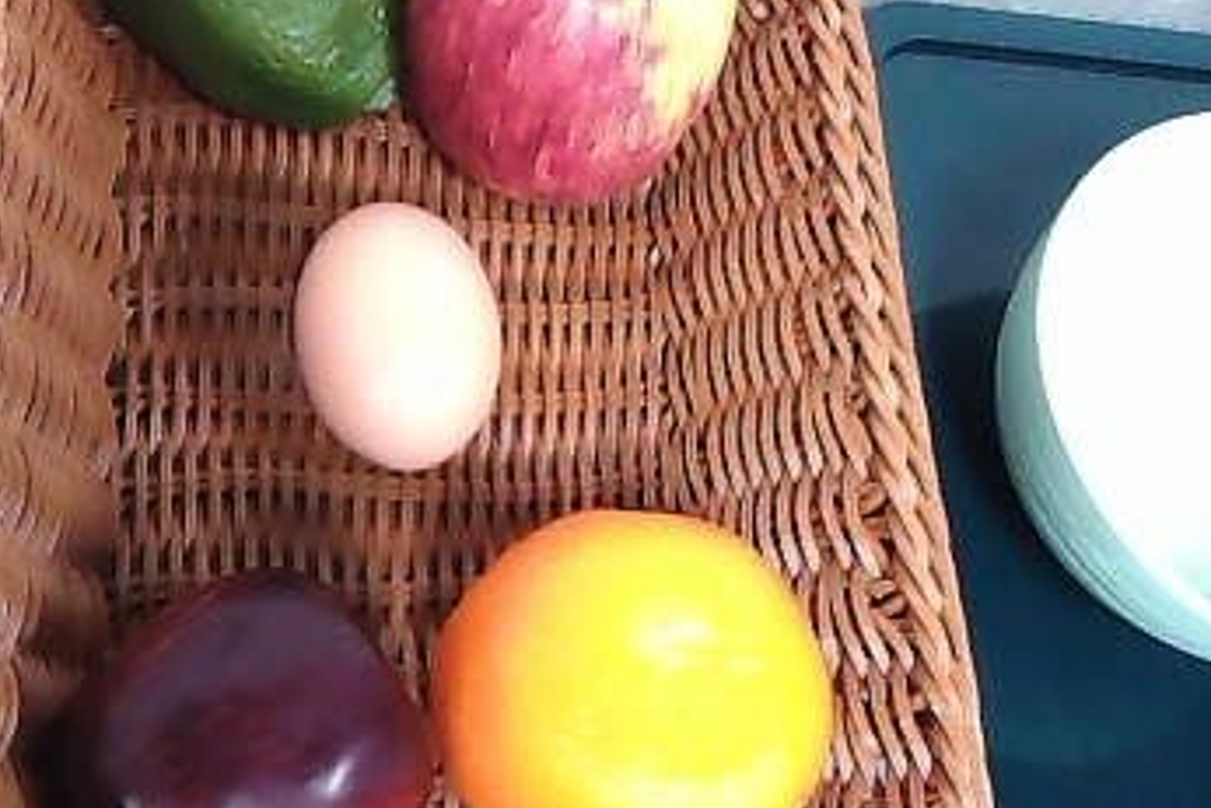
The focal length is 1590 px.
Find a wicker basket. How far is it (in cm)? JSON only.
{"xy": [712, 327], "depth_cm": 37.3}
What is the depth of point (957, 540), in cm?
39.8
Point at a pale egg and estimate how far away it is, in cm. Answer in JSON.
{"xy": [393, 299], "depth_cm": 32.4}
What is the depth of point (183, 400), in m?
0.35
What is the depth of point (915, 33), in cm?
43.9
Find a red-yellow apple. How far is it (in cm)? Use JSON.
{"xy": [572, 1], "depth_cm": 32.1}
